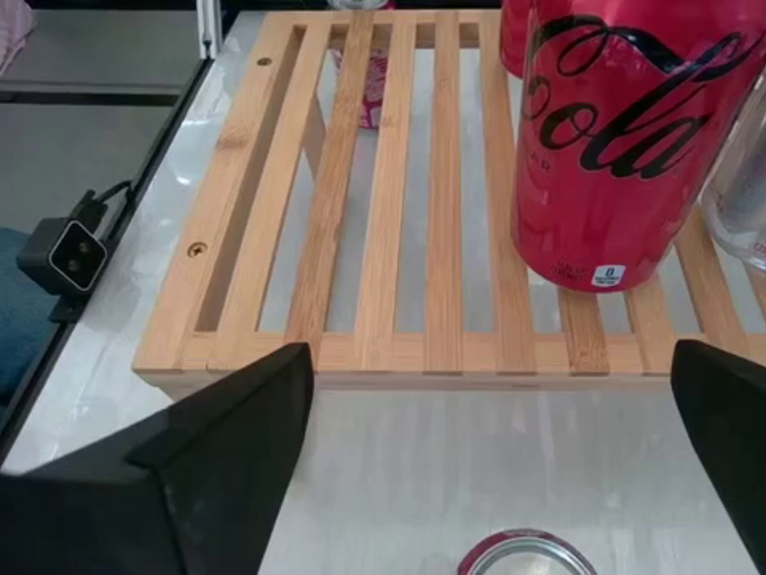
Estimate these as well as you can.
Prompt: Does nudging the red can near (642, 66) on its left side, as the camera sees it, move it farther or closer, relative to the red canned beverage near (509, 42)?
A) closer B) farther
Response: B) farther

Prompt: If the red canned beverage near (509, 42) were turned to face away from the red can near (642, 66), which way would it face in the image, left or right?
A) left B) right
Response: A) left

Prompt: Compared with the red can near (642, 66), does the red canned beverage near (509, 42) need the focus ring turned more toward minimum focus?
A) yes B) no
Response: B) no

